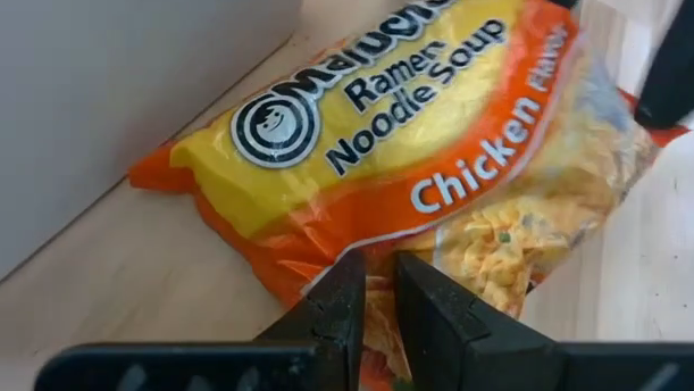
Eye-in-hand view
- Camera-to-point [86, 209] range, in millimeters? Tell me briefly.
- About 105 mm.
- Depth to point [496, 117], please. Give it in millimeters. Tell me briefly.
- Around 97 mm.
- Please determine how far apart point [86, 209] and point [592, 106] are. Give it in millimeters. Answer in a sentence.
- That's roughly 148 mm.
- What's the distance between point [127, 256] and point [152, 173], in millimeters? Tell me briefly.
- Straight line: 25 mm.
